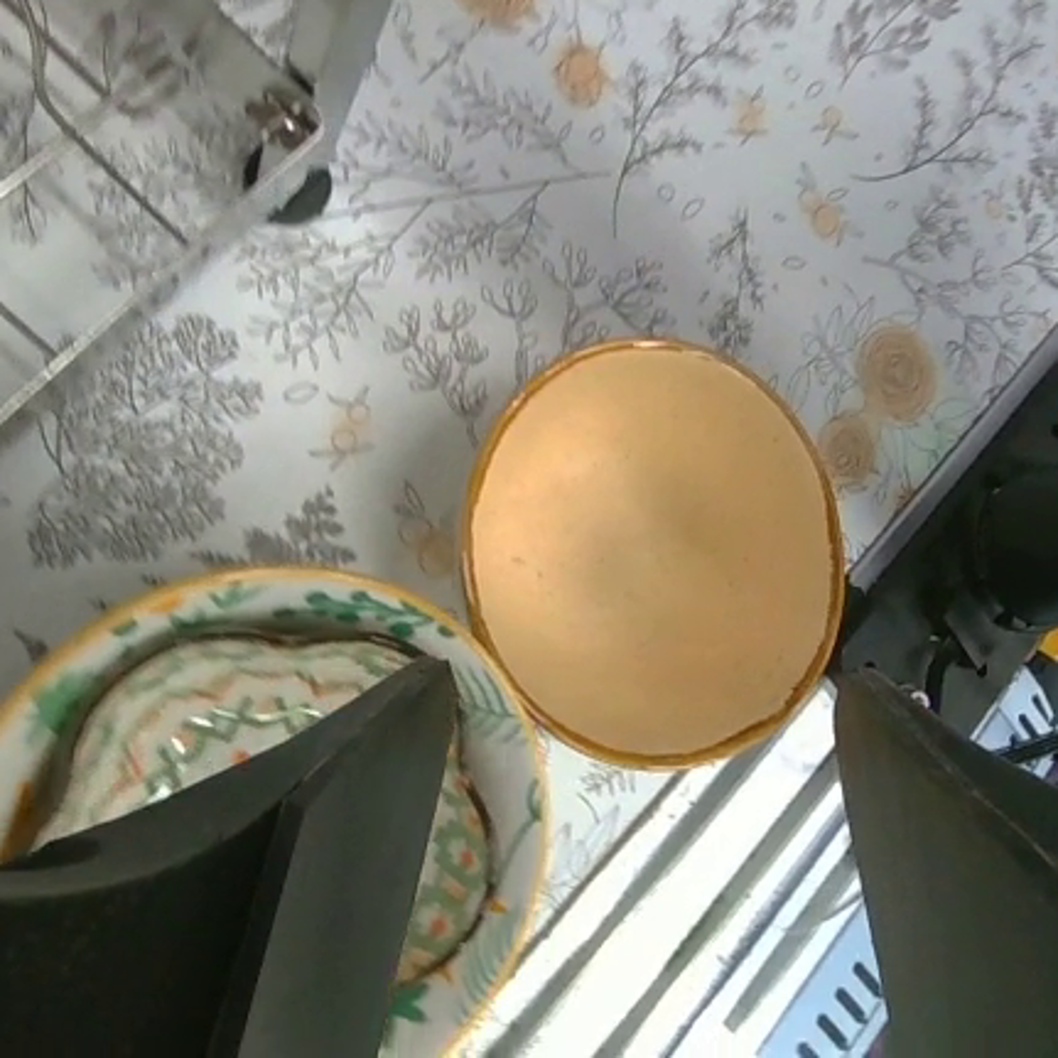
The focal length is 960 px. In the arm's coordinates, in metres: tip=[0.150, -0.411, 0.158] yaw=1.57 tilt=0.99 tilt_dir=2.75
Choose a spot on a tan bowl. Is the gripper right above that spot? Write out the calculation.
Tan bowl: at (656, 548)
Going straight down, the gripper lands at: (375, 546)
Gap right in the image ~ 0.076 m
Gap up in the image ~ -0.001 m
Image right, in the arm's axes = (cos(yaw), sin(yaw)) = (cos(1.57), sin(1.57)) = (0.001, 1.000)
Image up, in the arm's axes = (-sin(yaw), cos(yaw)) = (-1.000, 0.001)
Move = gap right * image right + gap up * image up = 0.076 * (0.001, 1.000) + (-0.001) * (-1.000, 0.001) = (0.001, 0.076) m
Target = tip + move = (0.150, -0.411) + (0.001, 0.076) = (0.151, -0.335) m
Length of the move = sqrt(0.001**2 + 0.076**2) = 0.076 m
Lined up (within 0.02 m)? 0.076 >= 0.02, so no
